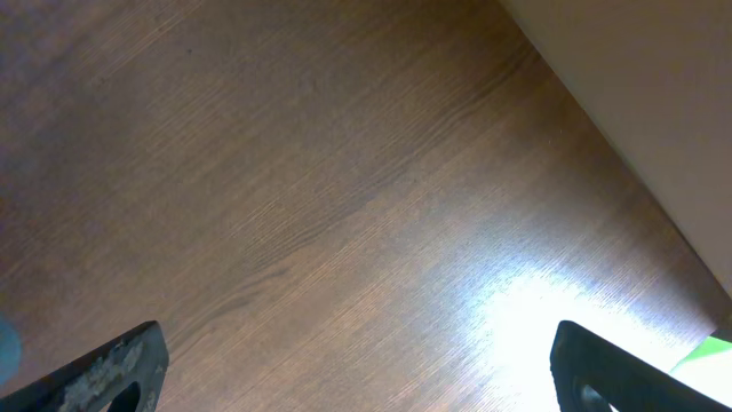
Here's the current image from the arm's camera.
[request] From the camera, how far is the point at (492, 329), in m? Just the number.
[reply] 0.415
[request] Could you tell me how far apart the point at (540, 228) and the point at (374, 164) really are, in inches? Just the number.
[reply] 8.0
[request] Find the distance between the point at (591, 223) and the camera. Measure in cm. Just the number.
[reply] 42.7
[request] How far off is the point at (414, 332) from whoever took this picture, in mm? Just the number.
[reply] 408
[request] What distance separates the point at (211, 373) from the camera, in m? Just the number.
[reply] 0.389
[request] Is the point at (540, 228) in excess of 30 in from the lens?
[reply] no
